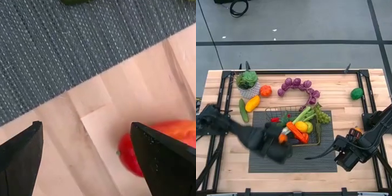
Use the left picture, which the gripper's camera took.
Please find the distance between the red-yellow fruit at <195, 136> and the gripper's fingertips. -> Around 0.154 meters.
